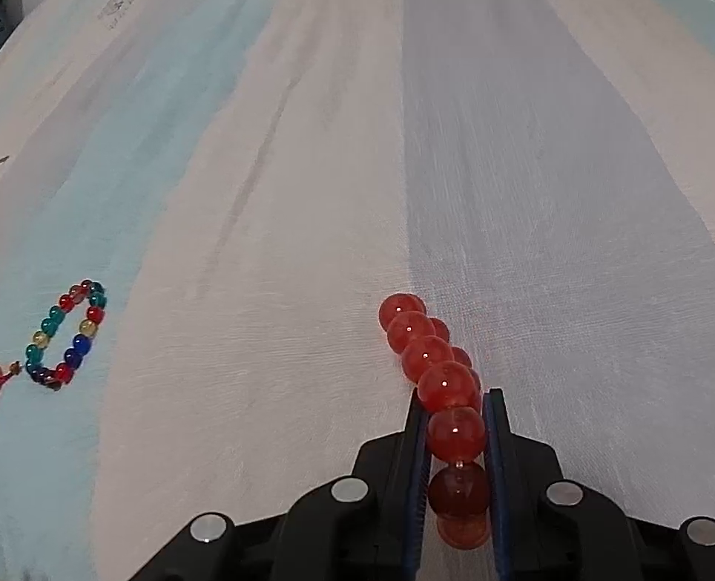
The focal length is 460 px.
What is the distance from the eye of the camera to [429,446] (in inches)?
3.96

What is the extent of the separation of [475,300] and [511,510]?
0.121 meters

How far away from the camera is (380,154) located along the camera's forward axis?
25.4 cm

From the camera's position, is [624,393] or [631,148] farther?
[631,148]

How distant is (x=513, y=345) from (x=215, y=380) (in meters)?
0.127

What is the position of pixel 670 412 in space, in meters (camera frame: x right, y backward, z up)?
(0.117, -0.140, -0.048)

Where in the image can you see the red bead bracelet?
[439, 361]

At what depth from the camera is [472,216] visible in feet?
0.700

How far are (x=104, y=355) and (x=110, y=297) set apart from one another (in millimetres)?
38

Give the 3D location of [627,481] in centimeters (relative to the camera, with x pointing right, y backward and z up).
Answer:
(9.2, -13.2, -7.0)

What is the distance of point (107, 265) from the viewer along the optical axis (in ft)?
0.822

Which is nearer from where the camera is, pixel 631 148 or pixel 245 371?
pixel 245 371

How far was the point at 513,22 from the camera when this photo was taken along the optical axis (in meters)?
0.344

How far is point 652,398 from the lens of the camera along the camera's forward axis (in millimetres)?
145

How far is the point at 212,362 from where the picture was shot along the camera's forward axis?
197mm

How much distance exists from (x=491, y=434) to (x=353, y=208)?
0.516ft

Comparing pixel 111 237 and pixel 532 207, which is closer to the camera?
pixel 532 207

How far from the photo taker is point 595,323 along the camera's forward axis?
16.8 centimetres
